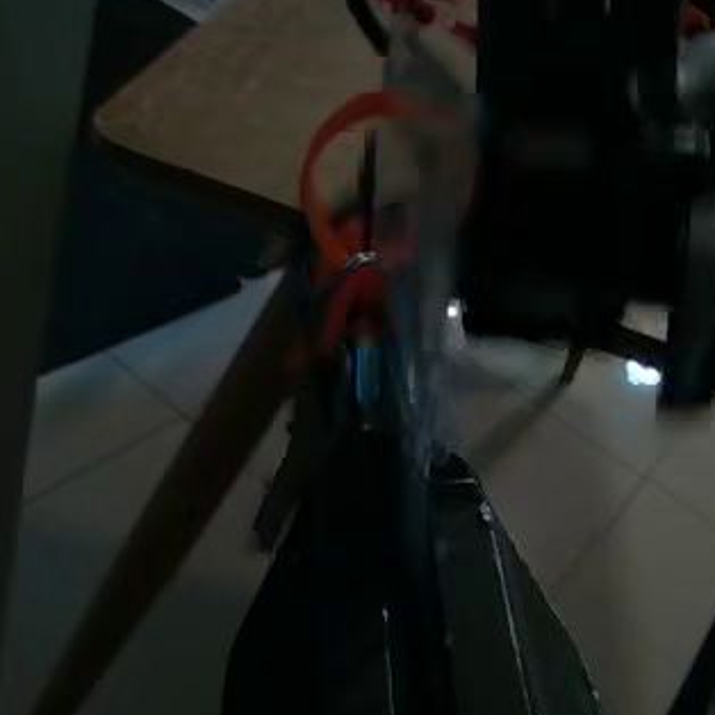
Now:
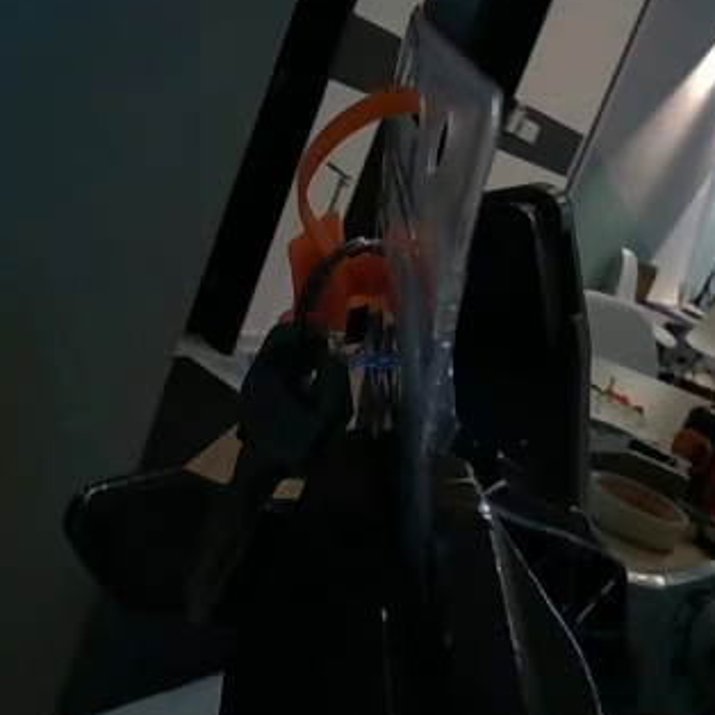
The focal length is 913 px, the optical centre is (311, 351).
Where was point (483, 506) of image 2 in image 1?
on the gripper
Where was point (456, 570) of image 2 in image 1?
on the gripper
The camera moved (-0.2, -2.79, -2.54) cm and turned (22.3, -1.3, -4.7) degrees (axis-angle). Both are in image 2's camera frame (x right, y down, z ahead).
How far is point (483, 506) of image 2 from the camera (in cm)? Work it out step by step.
Match in image 1: it moves with the camera, so can't triangulate
Depth by eye ≈ 8.1 cm
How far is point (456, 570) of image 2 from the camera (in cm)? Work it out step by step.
Match in image 1: it moves with the camera, so can't triangulate
Depth by eye ≈ 7.4 cm
